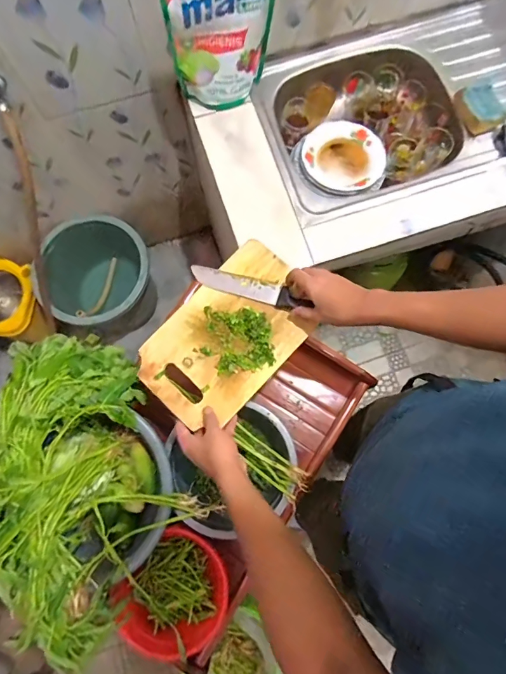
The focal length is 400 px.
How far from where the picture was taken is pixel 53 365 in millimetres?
652

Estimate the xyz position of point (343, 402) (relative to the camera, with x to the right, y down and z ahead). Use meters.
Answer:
(0.185, 0.135, 0.807)

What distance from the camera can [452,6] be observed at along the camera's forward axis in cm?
90.5

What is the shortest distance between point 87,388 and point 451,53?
1.068m

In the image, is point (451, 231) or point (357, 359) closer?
point (451, 231)

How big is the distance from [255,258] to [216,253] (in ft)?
2.955

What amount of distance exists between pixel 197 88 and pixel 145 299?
823 millimetres

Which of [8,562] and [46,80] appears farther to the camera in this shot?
[46,80]

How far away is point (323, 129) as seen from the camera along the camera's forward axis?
0.899 metres

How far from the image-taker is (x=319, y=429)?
31.23 inches

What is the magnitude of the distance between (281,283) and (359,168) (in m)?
0.426

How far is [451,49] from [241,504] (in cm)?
107.5

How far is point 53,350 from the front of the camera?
2.216 feet

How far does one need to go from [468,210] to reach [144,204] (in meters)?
0.899

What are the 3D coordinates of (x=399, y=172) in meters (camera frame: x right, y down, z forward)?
(0.322, -0.361, 0.884)

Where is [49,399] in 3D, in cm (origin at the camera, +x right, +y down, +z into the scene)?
(-32.2, 10.0, 62.2)

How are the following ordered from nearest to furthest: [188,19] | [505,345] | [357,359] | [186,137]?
[505,345]
[188,19]
[186,137]
[357,359]

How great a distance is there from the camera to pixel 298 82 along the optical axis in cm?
89.0

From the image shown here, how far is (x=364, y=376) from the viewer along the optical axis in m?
0.789

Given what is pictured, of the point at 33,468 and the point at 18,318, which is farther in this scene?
the point at 18,318

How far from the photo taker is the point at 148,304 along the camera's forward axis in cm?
149.8

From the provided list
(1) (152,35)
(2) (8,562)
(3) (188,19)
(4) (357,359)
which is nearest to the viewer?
(2) (8,562)

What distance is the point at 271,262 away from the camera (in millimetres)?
653
